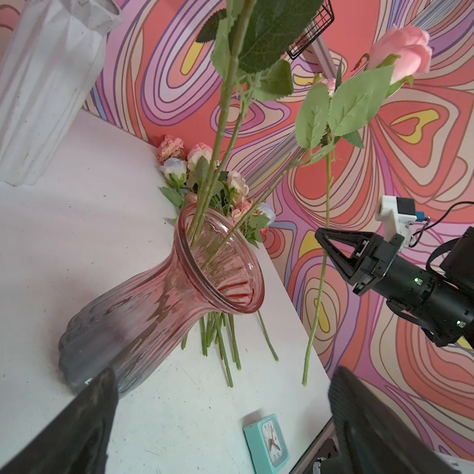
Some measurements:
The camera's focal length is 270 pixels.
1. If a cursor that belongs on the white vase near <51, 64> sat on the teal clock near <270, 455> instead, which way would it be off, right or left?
right
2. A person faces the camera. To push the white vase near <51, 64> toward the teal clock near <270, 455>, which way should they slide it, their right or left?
left
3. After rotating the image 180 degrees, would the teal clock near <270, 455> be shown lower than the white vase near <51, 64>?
no
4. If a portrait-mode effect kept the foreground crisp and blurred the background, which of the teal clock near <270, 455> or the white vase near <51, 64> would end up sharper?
the white vase
